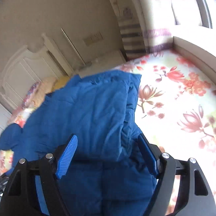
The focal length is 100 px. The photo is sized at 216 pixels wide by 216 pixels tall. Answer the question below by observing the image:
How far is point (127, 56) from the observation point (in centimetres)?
66.3

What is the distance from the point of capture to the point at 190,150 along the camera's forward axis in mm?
106

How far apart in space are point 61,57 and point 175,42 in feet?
3.142

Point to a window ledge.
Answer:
(207, 56)

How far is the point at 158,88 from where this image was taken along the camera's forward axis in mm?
204

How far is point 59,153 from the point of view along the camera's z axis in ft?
0.250

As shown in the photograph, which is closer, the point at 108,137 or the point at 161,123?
the point at 108,137

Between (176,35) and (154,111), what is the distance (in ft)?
0.877

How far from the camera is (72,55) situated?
87.1cm

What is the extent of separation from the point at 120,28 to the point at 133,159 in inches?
28.24

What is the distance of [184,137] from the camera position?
12.2cm

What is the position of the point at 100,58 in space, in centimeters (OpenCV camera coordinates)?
(-6.9, -44.2, 84.2)

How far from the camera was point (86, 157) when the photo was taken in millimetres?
130

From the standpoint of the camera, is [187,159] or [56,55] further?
[56,55]

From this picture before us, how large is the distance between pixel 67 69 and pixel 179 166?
1096 mm

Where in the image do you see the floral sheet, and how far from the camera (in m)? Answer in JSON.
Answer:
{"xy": [190, 108], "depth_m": 0.142}

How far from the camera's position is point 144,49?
1.774 ft

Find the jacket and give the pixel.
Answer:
(91, 108)

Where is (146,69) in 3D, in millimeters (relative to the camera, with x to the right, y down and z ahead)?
(108, -107, 259)

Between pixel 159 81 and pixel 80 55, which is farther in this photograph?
pixel 80 55
